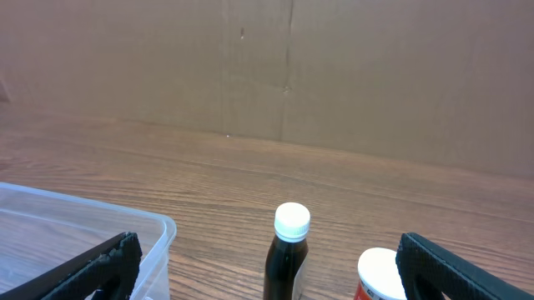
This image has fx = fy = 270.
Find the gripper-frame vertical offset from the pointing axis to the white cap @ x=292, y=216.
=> down: 4.2 cm
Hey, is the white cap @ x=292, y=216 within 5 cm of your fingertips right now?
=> no
